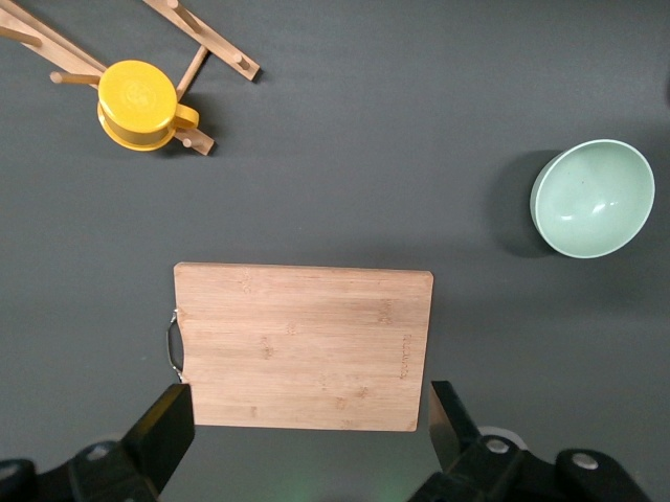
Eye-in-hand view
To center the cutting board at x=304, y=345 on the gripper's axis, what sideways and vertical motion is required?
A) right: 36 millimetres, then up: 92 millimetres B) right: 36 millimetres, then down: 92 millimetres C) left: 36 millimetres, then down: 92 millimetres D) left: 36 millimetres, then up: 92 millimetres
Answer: C) left: 36 millimetres, then down: 92 millimetres
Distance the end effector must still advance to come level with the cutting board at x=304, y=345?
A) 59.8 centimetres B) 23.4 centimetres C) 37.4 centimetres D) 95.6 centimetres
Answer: C) 37.4 centimetres
